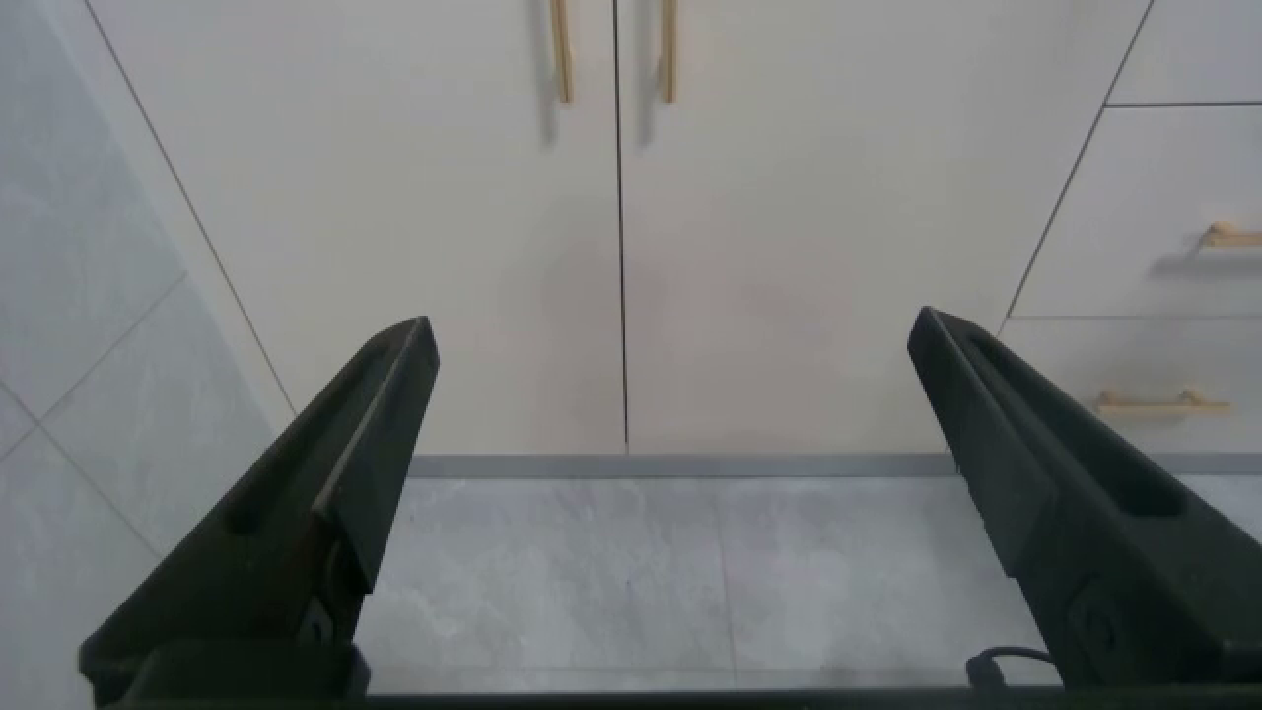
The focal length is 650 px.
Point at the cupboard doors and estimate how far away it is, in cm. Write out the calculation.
Location: (829, 217)
Edges: (626, 226), (1046, 226)
Size in the image = 1046 - 626 = 420 px
True size ≈ 40.4 cm
Depth = focal length × true size / size in the image = 650 × 40.4 / 420 = 62.5 cm
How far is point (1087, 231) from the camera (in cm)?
61.8
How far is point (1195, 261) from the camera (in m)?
0.641
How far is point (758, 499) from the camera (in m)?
0.932
